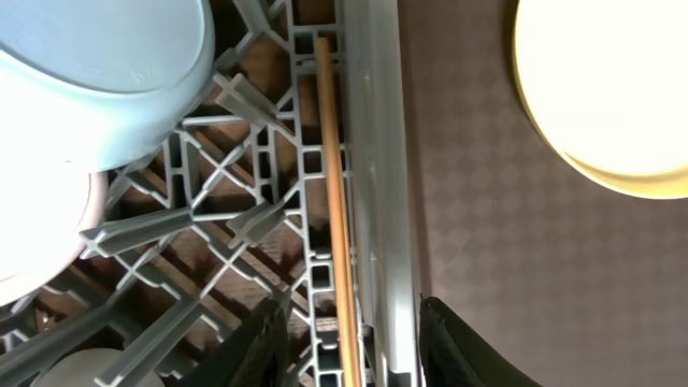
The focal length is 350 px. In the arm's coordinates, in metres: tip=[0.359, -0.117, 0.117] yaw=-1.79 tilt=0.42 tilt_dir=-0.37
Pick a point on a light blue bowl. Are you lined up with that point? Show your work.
Light blue bowl: pixel (98, 54)
Where the gripper would land: (333, 247)
Gap right in the image: about -0.078 m
Gap up in the image: about 0.078 m
Image right, in the arm's axes = (cos(yaw), sin(yaw)) = (cos(-1.79), sin(-1.79)) = (-0.217, -0.976)
Image up, in the arm's axes = (-sin(yaw), cos(yaw)) = (0.976, -0.217)
Move = gap right * image right + gap up * image up = -0.078 * (-0.217, -0.976) + 0.078 * (0.976, -0.217) = (0.093, 0.059) m
New position = tip + move = (0.359, -0.117) + (0.093, 0.059) = (0.452, -0.058) m
Length of the move = sqrt(0.093^2 + 0.059^2) = 0.110 m
Lined up (within 0.02 m)? 0.110 >= 0.02, so no
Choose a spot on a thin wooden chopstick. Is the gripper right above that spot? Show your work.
Thin wooden chopstick: pixel (334, 194)
Where the gripper would land: (333, 247)
Gap right in the image: about 0.002 m
Gap up in the image: about 0.030 m
Image right, in the arm's axes = (cos(yaw), sin(yaw)) = (cos(-1.79), sin(-1.79)) = (-0.217, -0.976)
Image up, in the arm's axes = (-sin(yaw), cos(yaw)) = (0.976, -0.217)
Move = gap right * image right + gap up * image up = 0.002 * (-0.217, -0.976) + 0.030 * (0.976, -0.217) = (0.029, -0.008) m
New position = tip + move = (0.359, -0.117) + (0.029, -0.008) = (0.388, -0.125) m
Length of the move = sqrt(0.029^2 + (-0.008)^2) = 0.030 m
Lined up (within 0.02 m)? 0.030 >= 0.02, so no
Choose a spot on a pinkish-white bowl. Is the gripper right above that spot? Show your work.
Pinkish-white bowl: pixel (27, 237)
Where the gripper would land: (333, 247)
Gap right in the image: about -0.118 m
Gap up in the image: about 0.016 m
Image right, in the arm's axes = (cos(yaw), sin(yaw)) = (cos(-1.79), sin(-1.79)) = (-0.217, -0.976)
Image up, in the arm's axes = (-sin(yaw), cos(yaw)) = (0.976, -0.217)
Move = gap right * image right + gap up * image up = -0.118 * (-0.217, -0.976) + 0.016 * (0.976, -0.217) = (0.041, 0.112) m
New position = tip + move = (0.359, -0.117) + (0.041, 0.112) = (0.400, -0.005) m
Length of the move = sqrt(0.041^2 + 0.112^2) = 0.119 m
Lined up (within 0.02 m)? 0.119 >= 0.02, so no
